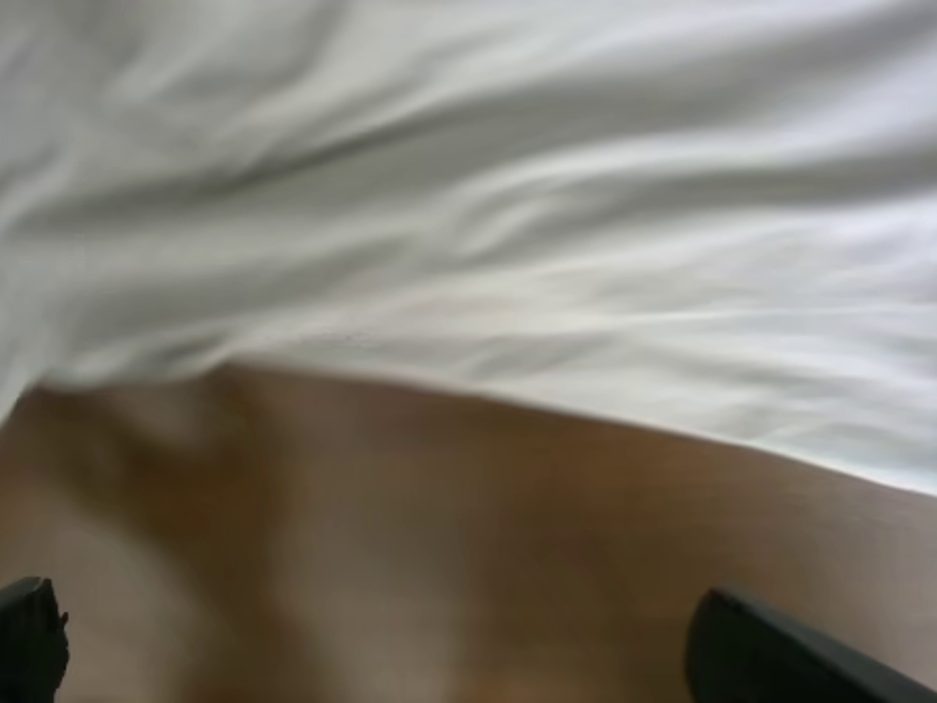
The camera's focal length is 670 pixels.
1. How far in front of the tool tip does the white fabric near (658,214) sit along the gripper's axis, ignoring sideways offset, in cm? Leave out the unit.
16.6
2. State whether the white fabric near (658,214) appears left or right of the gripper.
right
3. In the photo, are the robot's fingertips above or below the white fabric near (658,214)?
below
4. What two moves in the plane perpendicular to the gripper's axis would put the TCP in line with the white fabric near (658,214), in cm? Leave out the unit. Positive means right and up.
(9.9, 2.3)
